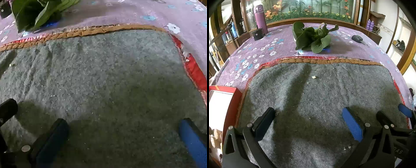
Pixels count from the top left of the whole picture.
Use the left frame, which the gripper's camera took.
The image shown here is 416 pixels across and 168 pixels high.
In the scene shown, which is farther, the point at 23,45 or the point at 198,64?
the point at 23,45

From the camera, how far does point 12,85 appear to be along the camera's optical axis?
6.10 inches

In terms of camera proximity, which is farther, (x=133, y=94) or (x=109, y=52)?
(x=109, y=52)

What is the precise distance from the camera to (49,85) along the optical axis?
14.7 cm

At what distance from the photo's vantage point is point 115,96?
5.08 inches

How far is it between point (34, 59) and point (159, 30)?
18.2 centimetres

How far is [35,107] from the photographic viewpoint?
133 mm

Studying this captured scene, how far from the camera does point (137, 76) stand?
13.8 cm

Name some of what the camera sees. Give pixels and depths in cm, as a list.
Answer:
- greens [39, 8]: 22.3 cm

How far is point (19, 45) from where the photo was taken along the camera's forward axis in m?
0.198

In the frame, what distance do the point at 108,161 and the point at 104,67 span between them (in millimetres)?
99

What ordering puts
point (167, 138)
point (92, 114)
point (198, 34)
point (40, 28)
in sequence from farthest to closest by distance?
point (40, 28)
point (198, 34)
point (92, 114)
point (167, 138)

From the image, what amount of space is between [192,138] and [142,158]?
0.042 metres

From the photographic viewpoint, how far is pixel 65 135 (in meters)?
0.107

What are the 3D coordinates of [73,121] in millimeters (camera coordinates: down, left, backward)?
(35, 29, -119)

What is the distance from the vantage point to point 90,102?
0.423 ft

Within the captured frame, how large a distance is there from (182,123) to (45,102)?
0.445 feet

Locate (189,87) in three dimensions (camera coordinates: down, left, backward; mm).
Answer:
(4, -89, -119)
